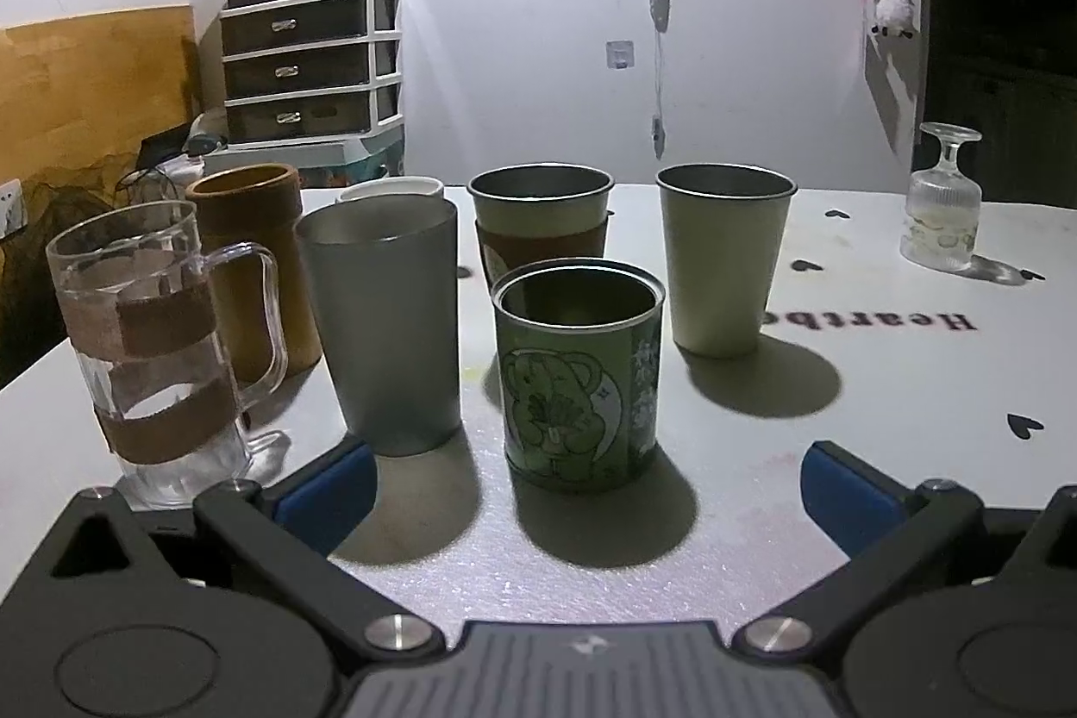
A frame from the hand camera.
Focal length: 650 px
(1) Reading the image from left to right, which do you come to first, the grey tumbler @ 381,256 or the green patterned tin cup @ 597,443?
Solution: The grey tumbler
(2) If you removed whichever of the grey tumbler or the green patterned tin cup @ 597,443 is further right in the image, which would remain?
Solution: The grey tumbler
